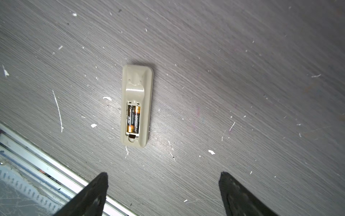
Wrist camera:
Before I go further, how long is the remote control near (137, 84)? Give it in millimetres. Tell me briefly. Probably 127 millimetres.
Camera distance of the table near (242, 74)? Give it in millimetres. Tell me briefly. The depth is 191 millimetres.
Before I do anything, I need to know how wide the remote control near (137, 84) is. Give it in millimetres. Tell me briefly. Best guess: 50 millimetres.
From the camera, how far is the remote control near (137, 84)? Give it in millimetres. Tell me briefly. About 189 millimetres from the camera.
depth from camera for the batteries near (133, 119)
Give it in millimetres. Tell me briefly. Around 206 millimetres.
